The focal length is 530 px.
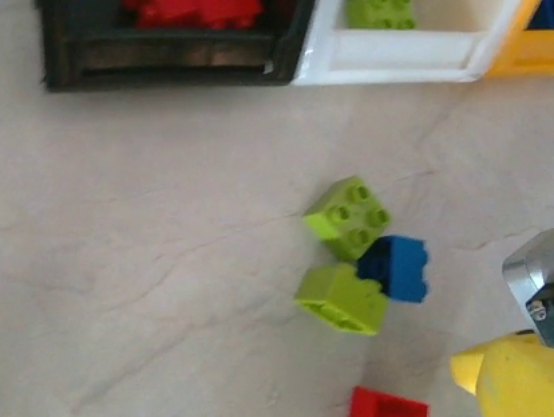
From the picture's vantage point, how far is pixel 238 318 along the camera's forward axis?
0.264 m

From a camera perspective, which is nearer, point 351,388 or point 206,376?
point 206,376

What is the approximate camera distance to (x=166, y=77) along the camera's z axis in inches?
9.18

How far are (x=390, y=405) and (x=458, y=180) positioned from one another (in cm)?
14.2

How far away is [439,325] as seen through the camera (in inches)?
12.36

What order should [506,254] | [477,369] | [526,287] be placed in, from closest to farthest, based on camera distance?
[526,287] < [477,369] < [506,254]

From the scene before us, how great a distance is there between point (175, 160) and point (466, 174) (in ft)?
0.603

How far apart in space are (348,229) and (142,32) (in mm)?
139

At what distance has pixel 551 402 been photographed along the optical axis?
8.3cm

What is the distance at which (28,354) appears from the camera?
221 mm

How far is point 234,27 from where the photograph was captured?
10.00 inches

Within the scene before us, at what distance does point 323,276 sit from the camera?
26.5cm

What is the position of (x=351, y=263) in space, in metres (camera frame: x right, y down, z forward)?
(0.039, 0.029, 0.289)

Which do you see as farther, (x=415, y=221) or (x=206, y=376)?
(x=415, y=221)

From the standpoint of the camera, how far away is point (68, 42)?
0.205 m

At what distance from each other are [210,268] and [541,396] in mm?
190

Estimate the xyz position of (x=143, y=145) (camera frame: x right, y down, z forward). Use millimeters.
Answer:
(-66, -31, 255)

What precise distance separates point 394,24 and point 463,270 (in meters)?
0.148

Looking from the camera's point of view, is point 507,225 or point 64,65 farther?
point 507,225

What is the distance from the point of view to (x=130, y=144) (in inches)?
9.93

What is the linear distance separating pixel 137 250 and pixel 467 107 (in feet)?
0.752

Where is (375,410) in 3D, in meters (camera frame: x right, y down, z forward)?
(0.046, 0.096, 0.264)

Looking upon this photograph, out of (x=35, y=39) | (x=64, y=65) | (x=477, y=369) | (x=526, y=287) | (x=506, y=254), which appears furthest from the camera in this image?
(x=506, y=254)
